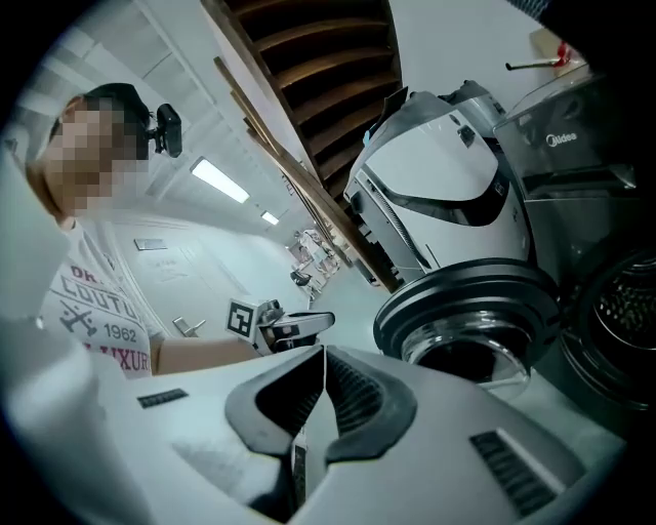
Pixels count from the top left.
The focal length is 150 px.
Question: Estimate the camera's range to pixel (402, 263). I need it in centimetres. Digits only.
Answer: 84

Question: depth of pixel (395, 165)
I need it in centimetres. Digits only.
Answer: 45

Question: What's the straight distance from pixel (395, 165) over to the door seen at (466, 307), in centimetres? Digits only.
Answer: 49

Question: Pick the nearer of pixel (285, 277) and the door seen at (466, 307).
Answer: door seen at (466, 307)

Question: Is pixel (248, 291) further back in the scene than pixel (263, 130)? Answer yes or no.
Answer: Yes

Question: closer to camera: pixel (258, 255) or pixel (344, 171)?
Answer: pixel (344, 171)

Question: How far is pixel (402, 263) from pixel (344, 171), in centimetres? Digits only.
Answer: 115

